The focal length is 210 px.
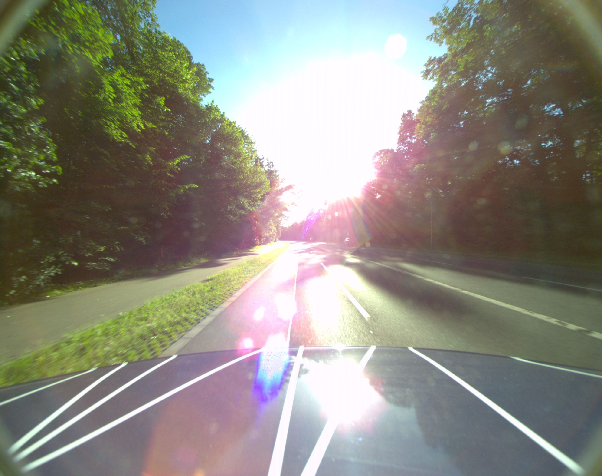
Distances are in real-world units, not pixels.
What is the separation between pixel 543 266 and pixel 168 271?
18.1m

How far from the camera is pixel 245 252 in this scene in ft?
85.6

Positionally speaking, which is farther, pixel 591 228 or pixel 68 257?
pixel 591 228

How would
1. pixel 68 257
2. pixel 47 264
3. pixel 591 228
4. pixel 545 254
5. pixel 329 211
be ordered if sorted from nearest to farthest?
1. pixel 47 264
2. pixel 68 257
3. pixel 591 228
4. pixel 545 254
5. pixel 329 211

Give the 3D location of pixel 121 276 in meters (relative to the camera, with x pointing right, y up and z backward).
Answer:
(-7.85, -1.57, -9.20)

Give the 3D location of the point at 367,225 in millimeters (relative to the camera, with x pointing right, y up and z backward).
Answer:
(18592, 4291, -60109)

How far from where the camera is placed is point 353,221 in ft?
191

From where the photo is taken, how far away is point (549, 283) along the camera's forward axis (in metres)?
6.60

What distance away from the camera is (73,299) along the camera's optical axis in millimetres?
6214

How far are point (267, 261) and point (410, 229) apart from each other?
85.1 ft

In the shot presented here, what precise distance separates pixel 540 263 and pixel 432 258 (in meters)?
4.81

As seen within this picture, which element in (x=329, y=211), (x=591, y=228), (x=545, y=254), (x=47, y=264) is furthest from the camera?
(x=329, y=211)

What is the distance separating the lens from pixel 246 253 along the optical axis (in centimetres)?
2499

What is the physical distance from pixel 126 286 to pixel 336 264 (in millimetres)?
10073

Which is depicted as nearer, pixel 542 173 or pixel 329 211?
pixel 542 173

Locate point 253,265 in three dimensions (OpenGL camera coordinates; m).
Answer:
(-3.05, -1.58, -13.38)

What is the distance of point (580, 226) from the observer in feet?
38.4

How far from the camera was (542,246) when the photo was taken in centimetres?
1355

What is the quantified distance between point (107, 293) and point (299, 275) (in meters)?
6.77

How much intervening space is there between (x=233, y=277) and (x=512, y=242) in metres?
20.6

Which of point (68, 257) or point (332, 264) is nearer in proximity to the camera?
point (68, 257)

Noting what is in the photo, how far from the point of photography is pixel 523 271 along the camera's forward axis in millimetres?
8556

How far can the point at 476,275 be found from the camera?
8.01 meters
